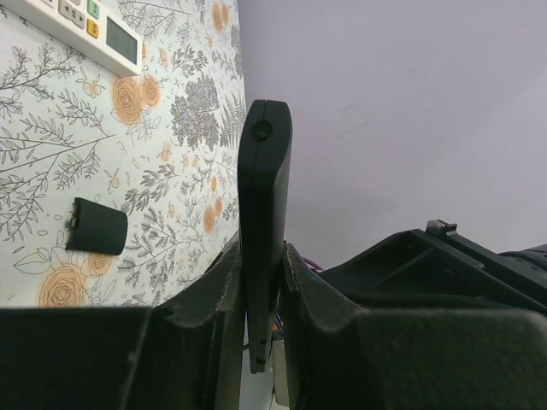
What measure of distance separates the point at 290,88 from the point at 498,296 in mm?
584

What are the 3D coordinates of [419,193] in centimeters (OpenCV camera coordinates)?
(31.4, -3.0, 68.7)

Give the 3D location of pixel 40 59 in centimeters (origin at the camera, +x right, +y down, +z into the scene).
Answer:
(-14.6, -9.6, 21.4)

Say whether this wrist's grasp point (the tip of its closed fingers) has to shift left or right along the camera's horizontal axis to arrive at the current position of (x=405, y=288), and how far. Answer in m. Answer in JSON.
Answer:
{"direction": "right", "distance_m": 0.077}

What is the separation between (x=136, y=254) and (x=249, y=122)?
26.7 centimetres

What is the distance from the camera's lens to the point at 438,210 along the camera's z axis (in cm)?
69.2

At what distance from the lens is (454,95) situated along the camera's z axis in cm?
61.3

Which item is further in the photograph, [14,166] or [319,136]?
[319,136]

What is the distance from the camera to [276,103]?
0.300ft

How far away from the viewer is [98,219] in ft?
0.847

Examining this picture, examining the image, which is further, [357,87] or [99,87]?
[357,87]

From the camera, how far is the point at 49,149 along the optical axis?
8.74 inches

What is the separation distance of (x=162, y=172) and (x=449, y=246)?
282 mm

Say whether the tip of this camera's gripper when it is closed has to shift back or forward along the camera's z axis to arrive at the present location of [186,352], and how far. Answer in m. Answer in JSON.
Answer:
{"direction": "back", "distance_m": 0.104}

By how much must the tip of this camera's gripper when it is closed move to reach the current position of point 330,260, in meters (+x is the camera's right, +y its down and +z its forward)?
(0.149, 0.105, 0.630)

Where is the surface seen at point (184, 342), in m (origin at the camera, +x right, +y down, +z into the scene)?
(-0.011, 0.018, 0.044)

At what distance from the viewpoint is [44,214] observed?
0.219 meters

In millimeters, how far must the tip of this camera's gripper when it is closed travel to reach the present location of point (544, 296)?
143

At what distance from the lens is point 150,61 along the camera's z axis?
1.098 ft

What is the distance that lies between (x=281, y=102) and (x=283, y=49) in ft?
2.042

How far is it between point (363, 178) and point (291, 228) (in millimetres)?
195

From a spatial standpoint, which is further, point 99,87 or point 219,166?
point 219,166

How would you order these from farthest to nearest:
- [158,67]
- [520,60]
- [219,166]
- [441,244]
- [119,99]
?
[520,60] → [219,166] → [158,67] → [119,99] → [441,244]

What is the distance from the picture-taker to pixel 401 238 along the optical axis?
0.697ft

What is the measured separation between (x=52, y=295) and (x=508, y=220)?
775mm

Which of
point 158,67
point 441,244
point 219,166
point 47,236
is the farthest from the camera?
point 219,166

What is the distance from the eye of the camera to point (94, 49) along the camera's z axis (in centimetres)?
24.0
